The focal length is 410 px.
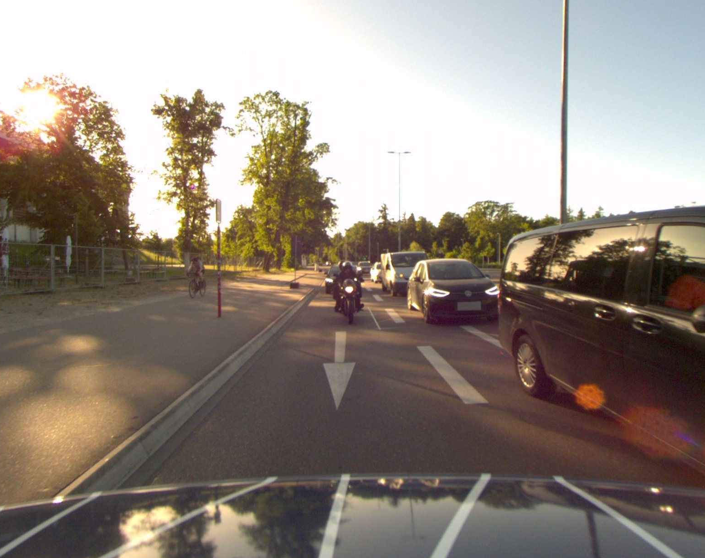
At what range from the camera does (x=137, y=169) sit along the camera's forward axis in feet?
136

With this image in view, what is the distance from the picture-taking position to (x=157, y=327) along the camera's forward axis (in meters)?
9.71

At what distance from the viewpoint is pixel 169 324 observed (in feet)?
33.8

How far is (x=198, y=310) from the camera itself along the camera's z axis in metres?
13.2

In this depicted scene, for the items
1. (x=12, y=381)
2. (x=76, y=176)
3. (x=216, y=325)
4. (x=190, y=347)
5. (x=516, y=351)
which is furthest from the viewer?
(x=76, y=176)

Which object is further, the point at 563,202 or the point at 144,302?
the point at 144,302

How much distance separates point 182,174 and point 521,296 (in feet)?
141

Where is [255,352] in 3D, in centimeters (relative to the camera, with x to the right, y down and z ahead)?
(-182, 135, 774)

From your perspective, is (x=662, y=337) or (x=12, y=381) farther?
(x=12, y=381)

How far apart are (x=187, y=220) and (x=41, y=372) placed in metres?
38.7

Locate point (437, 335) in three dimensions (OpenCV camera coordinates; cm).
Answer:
(184, 123, 915)

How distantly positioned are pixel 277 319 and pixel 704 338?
9828 mm

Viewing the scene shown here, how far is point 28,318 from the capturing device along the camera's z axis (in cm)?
1070

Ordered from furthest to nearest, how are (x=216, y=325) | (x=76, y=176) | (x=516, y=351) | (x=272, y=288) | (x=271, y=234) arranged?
1. (x=271, y=234)
2. (x=76, y=176)
3. (x=272, y=288)
4. (x=216, y=325)
5. (x=516, y=351)

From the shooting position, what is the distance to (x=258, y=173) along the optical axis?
48.6 meters

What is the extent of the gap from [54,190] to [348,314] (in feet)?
116

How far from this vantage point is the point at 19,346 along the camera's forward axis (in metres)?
7.44

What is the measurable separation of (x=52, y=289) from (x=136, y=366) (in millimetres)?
17247

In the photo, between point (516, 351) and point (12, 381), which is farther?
point (12, 381)

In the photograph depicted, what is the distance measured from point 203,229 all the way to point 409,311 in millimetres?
34827

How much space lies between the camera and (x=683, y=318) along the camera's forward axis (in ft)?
8.96

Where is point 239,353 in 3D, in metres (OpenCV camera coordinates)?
(-1.99, 1.28, 7.21)

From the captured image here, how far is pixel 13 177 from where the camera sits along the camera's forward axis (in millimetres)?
31909
